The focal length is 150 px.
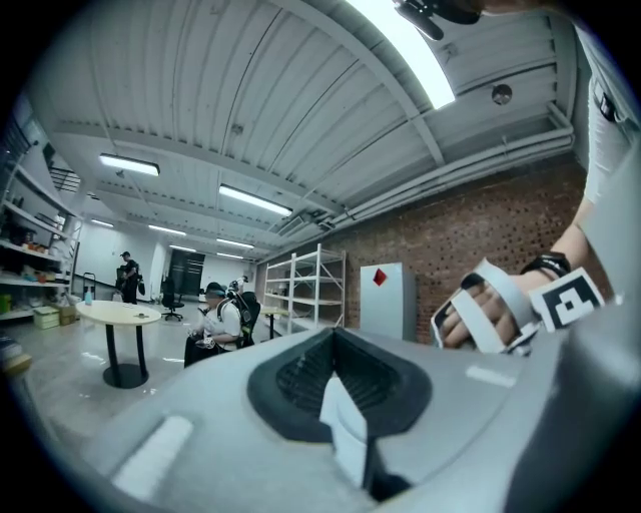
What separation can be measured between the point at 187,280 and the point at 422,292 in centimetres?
651.2

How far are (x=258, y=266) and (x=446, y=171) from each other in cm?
570.9

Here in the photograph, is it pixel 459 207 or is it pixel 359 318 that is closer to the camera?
pixel 459 207

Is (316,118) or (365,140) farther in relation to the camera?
(365,140)

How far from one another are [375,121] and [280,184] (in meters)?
1.450

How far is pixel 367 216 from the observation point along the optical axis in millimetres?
2411

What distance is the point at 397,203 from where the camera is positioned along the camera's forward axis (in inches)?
77.67

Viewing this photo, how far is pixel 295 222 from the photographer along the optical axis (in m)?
3.007

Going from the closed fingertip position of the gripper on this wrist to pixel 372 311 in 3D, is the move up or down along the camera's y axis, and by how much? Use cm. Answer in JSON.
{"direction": "down", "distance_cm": 57.1}

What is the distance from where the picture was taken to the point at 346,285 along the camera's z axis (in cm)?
263.2

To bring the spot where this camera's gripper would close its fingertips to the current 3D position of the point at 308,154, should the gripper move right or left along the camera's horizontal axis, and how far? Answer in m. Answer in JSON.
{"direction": "left", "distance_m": 0.218}

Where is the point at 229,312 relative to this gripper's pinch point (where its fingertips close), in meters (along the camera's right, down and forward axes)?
(-0.976, 0.548, 1.197)

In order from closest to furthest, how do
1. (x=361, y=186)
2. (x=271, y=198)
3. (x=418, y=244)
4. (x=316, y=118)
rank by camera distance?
(x=316, y=118) → (x=418, y=244) → (x=361, y=186) → (x=271, y=198)

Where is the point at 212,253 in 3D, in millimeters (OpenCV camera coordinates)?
(-3911, 53, 4486)

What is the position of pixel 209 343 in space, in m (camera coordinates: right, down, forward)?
(-1.088, 0.851, 1.075)

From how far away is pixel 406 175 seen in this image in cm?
186.5

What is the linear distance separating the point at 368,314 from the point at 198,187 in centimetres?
335.4

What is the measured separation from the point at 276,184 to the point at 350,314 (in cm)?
232.8

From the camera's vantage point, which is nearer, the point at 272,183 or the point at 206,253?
the point at 272,183

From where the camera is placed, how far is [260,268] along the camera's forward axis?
17.020 feet

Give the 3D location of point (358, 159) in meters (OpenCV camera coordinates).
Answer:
(0.400, -1.164, 1.694)

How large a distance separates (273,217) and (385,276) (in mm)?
2786

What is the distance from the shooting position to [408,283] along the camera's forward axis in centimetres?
146.0

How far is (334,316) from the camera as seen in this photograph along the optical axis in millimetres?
2669

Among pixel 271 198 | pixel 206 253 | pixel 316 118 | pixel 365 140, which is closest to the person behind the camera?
pixel 316 118

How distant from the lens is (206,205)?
2.700 m

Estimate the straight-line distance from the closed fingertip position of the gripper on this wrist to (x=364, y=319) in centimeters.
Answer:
164.9
